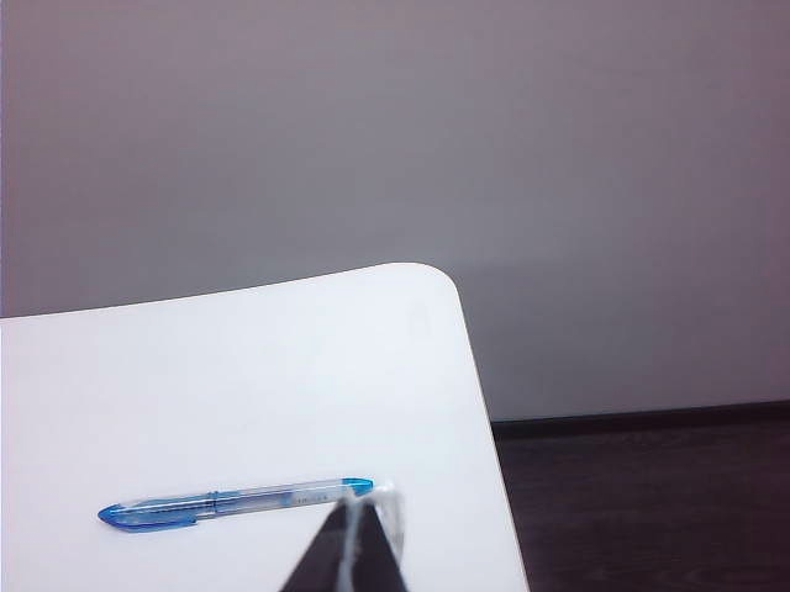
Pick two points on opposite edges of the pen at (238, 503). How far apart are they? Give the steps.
True size ≈ 14.9 cm
Edge pixels: (103, 520), (371, 487)
Size in the image = √((371 − 103)² + (520 − 487)²) = 270 px
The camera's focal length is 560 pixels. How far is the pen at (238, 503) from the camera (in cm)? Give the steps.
Distance from the camera = focal length × true size / size in the image = 560 × 14.9 / 270 = 30.9 cm
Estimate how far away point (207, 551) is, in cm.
29.5
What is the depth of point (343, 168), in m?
0.777
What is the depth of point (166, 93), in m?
0.709
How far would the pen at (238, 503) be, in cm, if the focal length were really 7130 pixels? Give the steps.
Distance from the camera = focal length × true size / size in the image = 7130 × 14.9 / 270 = 393.5 cm
